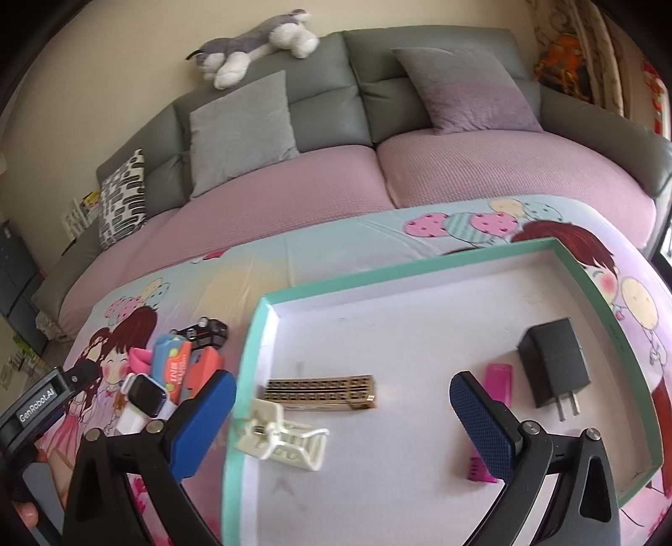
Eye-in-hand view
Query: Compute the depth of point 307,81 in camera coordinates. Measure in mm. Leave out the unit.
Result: 702
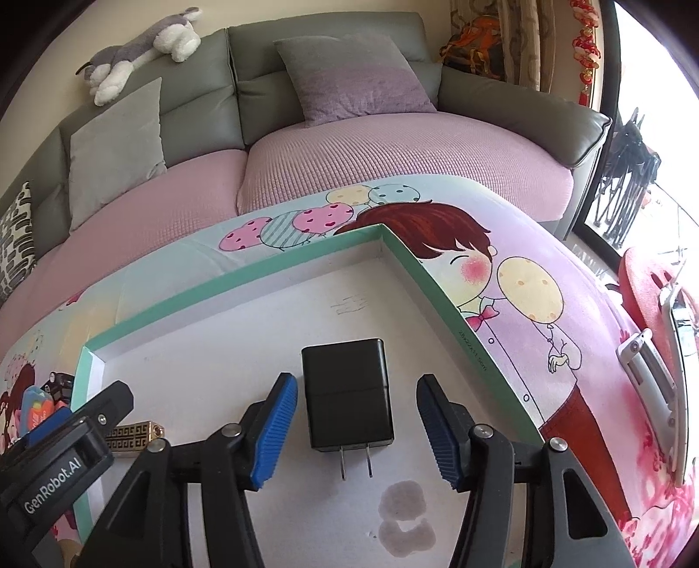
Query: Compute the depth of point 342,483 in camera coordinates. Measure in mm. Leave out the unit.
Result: 117
